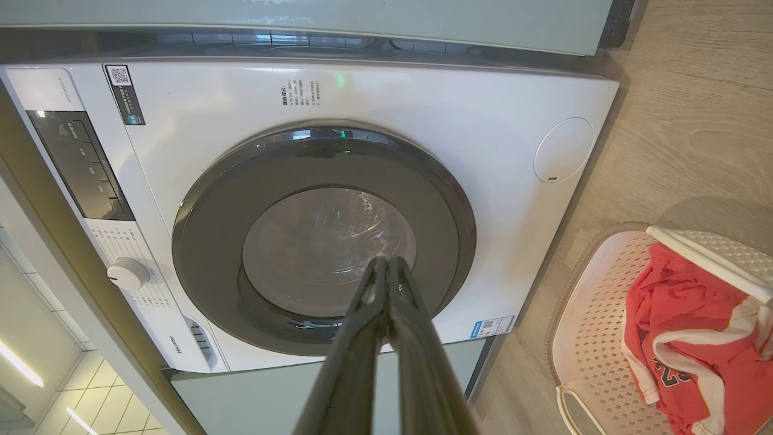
The longest side of the dark control panel is approximately 15.9cm.
